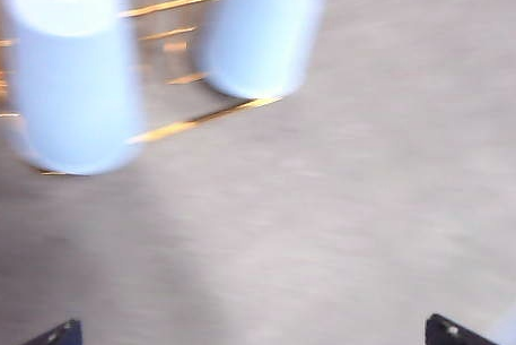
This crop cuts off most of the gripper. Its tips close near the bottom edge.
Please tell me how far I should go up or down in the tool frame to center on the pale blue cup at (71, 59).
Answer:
Up: 6.1 centimetres.
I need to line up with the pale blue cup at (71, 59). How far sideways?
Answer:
Left: 10.0 centimetres.
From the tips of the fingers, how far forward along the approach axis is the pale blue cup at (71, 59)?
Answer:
18.1 centimetres.
